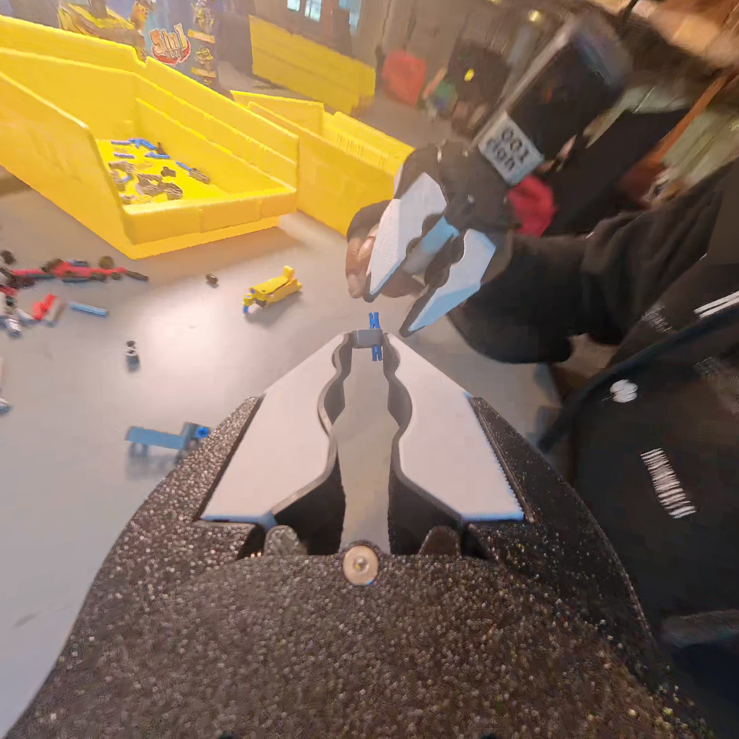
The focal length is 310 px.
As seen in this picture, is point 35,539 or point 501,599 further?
point 35,539

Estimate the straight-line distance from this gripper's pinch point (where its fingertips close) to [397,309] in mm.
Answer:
221

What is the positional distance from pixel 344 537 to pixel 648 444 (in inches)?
7.84

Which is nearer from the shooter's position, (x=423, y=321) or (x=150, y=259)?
(x=423, y=321)

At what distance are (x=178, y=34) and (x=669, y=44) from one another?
6.291 m

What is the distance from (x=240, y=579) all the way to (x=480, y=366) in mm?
323

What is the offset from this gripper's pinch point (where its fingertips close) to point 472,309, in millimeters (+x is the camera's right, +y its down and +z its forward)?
(125, -59, 227)

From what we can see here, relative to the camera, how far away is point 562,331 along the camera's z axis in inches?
15.59

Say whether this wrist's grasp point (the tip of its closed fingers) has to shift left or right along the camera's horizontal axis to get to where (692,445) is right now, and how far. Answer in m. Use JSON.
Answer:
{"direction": "right", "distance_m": 0.186}

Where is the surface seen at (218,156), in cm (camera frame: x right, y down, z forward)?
(-19.7, -27.7, 40.3)

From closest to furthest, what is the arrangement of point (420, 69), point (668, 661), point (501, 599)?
point (501, 599) → point (668, 661) → point (420, 69)

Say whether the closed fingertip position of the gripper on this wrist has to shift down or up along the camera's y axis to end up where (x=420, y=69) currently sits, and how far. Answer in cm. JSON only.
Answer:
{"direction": "up", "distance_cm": 248.9}

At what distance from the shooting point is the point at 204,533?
0.198ft

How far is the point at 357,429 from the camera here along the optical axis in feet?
0.759

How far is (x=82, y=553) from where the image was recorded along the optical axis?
0.455 ft

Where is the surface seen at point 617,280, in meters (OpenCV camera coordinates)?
(0.253, -0.091, 0.316)

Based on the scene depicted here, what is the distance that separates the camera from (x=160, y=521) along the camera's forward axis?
0.062m

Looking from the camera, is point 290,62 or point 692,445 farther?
point 290,62

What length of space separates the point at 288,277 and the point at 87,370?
0.173 m

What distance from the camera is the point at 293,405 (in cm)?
9.3

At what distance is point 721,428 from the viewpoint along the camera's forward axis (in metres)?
0.171

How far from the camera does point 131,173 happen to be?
35.8 centimetres

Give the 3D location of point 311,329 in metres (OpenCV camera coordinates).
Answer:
(-0.055, -0.038, 0.292)

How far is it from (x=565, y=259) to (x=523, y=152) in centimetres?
18.1

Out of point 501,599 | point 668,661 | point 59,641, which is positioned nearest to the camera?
point 501,599

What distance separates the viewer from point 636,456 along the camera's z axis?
0.200 metres

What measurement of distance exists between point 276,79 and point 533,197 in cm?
76.8
